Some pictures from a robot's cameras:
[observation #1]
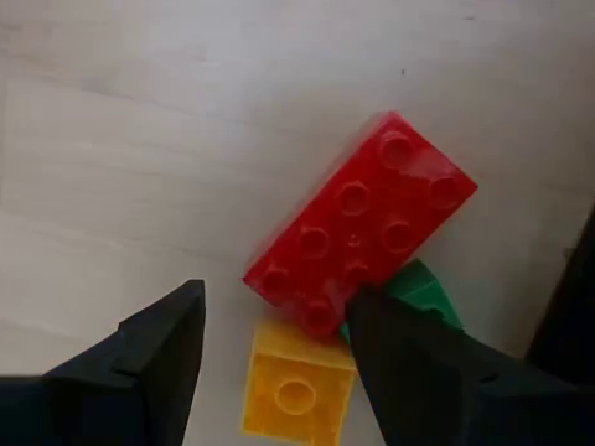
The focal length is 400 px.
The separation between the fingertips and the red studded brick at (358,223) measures 3.0cm.
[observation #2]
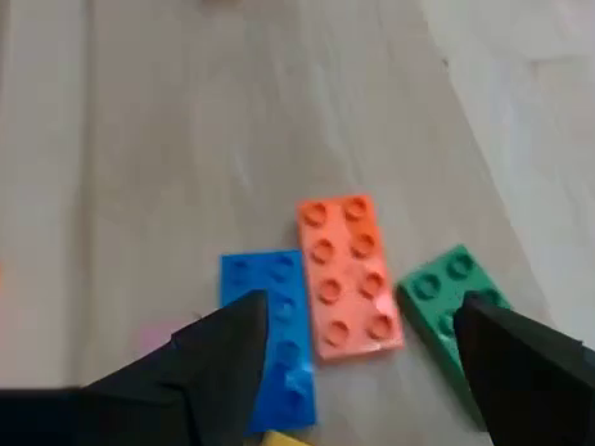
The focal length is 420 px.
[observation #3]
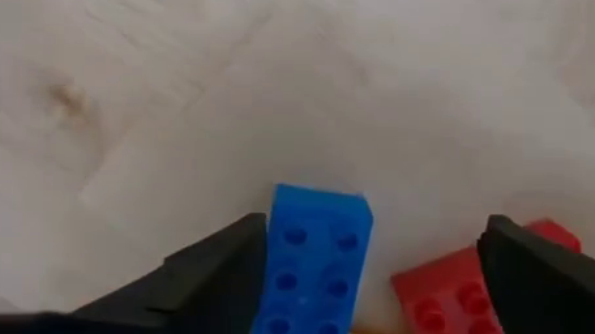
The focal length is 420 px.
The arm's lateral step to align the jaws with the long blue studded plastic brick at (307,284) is 2.0cm left.
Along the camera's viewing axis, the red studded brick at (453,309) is 14.4cm out.
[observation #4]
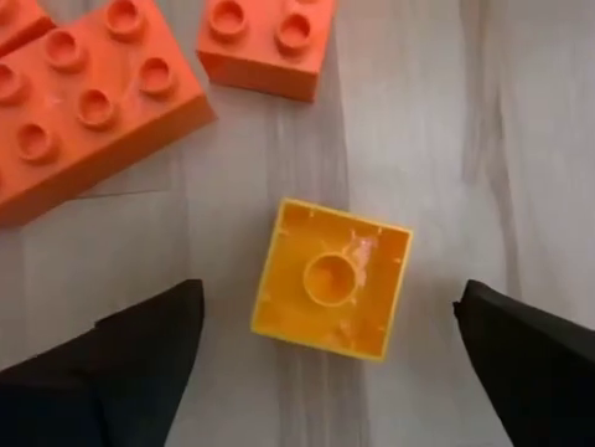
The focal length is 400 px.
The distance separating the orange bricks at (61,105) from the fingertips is 8.3cm.
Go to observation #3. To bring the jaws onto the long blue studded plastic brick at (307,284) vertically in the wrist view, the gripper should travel 3.0cm down.
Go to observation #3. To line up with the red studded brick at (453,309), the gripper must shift right.
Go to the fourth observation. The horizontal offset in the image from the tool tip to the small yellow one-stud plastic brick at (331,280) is 0.2cm left.
